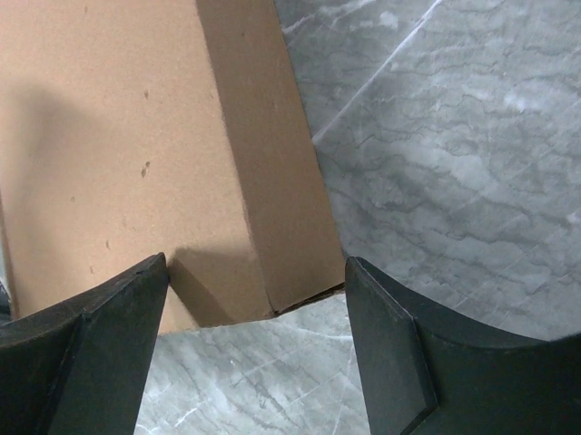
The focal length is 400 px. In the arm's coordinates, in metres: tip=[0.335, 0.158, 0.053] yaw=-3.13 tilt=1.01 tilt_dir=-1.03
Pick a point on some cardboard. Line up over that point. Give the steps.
Cardboard: pixel (153, 154)
Spot straight below the gripper: (257, 265)
Error right in the image ≈ -0.032 m
Error up in the image ≈ 0.042 m
Image right, in the arm's axes = (cos(yaw), sin(yaw)) = (cos(-3.13), sin(-3.13)) = (-1.000, -0.012)
Image up, in the arm's axes = (-sin(yaw), cos(yaw)) = (0.012, -1.000)
Move = error right × image right + error up × image up = -0.032 × (-1.000, -0.012) + 0.042 × (0.012, -1.000) = (0.033, -0.042) m
Target = tip + move = (0.335, 0.158) + (0.033, -0.042) = (0.368, 0.116) m
Distance to move = √(0.033² + (-0.042)²) = 0.053 m
Lined up already (within 0.02 m)? 0.053 ≥ 0.02, so no
